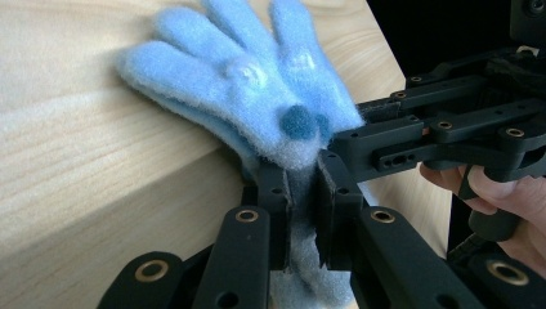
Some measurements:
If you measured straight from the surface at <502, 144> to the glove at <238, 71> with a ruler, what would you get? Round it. approx. 10 cm
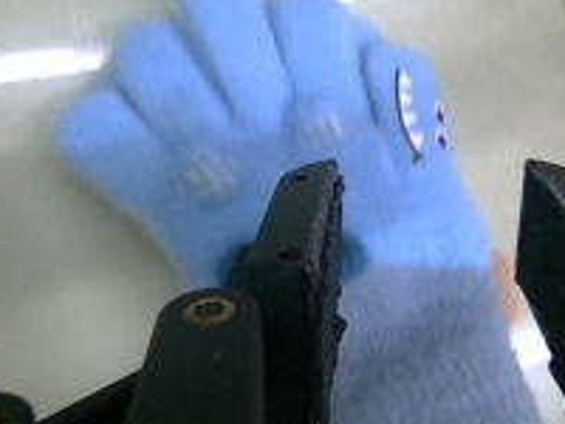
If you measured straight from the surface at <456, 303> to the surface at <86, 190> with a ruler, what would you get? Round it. approx. 9 cm
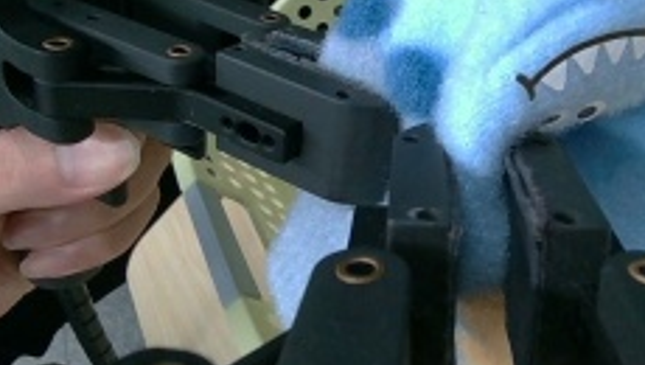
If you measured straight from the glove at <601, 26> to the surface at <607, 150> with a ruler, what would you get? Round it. approx. 4 cm
